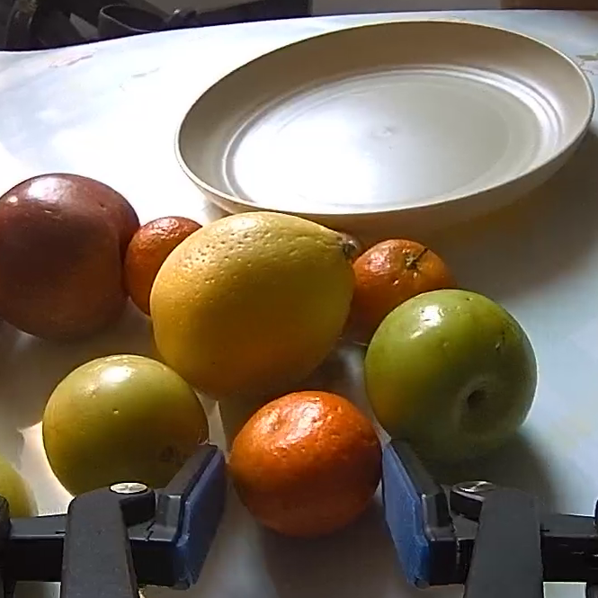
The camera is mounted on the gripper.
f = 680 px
which direction does the green-yellow fruit at (251, 299) need to be dragged to reach the green apple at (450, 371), right or left?
Answer: Right
Which way must the green-yellow fruit at (251, 299) move to reach the plate at (390, 124), left or right?
Answer: Right
Given a 12 centimetres finger opening, is the green-yellow fruit at (251, 299) too wide? Reply YES or NO.
Answer: NO
camera-relative depth of the plate at (390, 124) versus the green apple: farther or closer?
Answer: Farther
